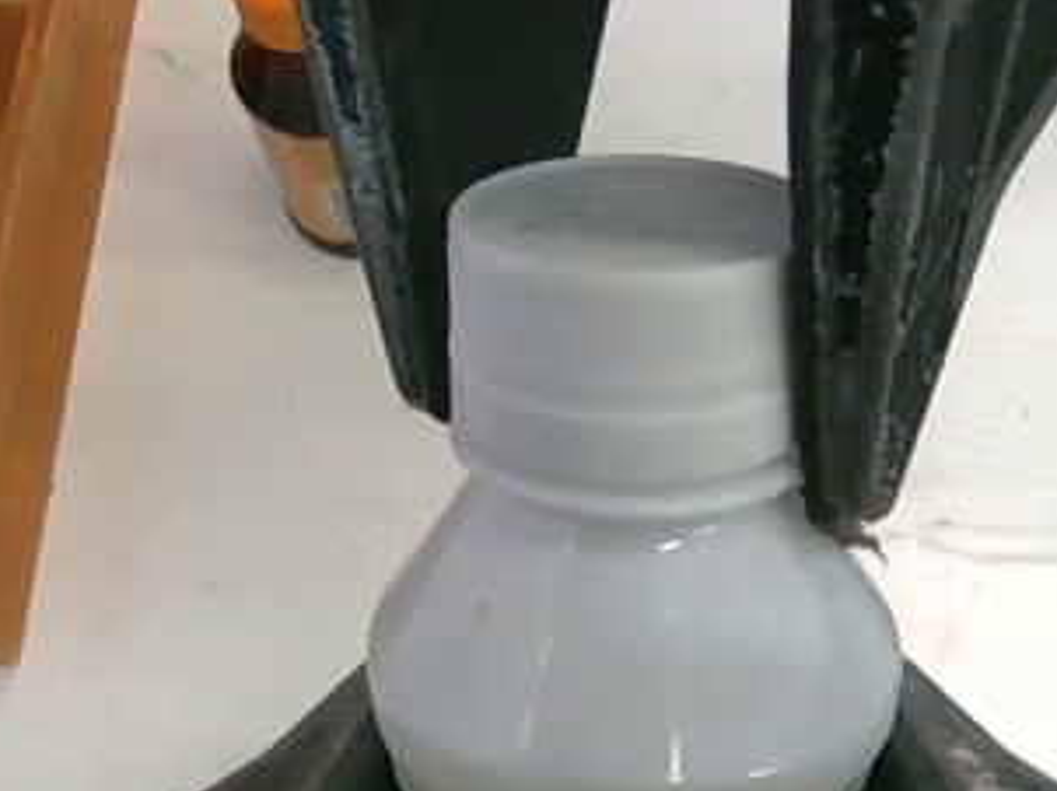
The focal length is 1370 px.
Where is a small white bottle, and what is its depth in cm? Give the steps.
Location: (631, 670)
Edges: (379, 721), (890, 721)
Apparent span = 890 - 379 = 511 px
Physical span ≈ 3.9 cm
Distance from the camera = focal length × physical span / apparent span = 1370 × 3.9 / 511 = 10.5 cm
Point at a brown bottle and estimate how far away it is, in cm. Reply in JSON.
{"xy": [274, 92], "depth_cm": 32.8}
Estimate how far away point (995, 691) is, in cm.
35.0
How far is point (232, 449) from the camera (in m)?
0.369
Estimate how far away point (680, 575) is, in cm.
9.8
